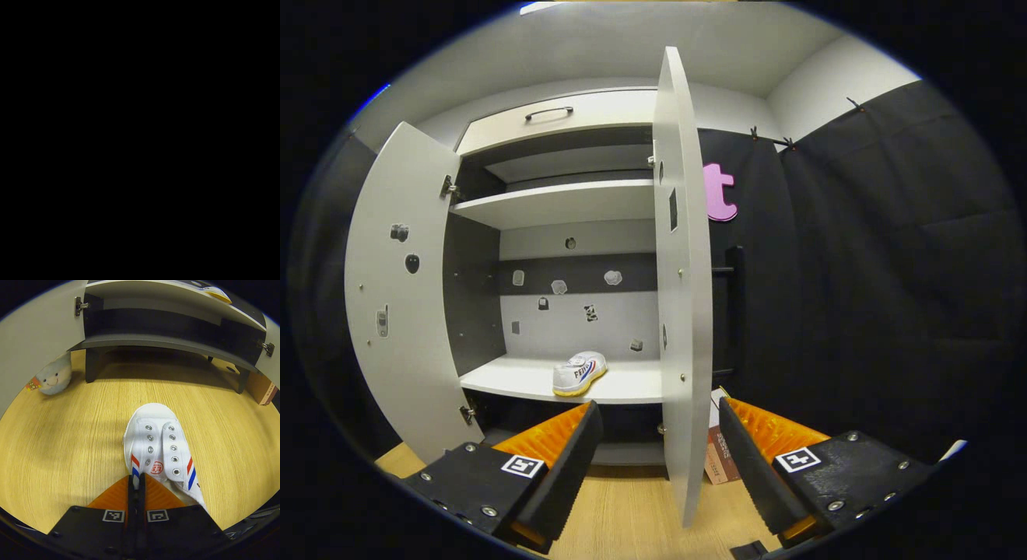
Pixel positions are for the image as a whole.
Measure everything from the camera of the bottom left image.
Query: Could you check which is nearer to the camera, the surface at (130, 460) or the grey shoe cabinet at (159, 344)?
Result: the surface at (130, 460)
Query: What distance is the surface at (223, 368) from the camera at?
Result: about 17.2 inches
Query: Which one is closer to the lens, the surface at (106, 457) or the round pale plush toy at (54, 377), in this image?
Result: the surface at (106, 457)
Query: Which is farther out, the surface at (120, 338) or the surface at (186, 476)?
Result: the surface at (120, 338)
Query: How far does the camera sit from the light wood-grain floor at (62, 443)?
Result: about 7.3 inches
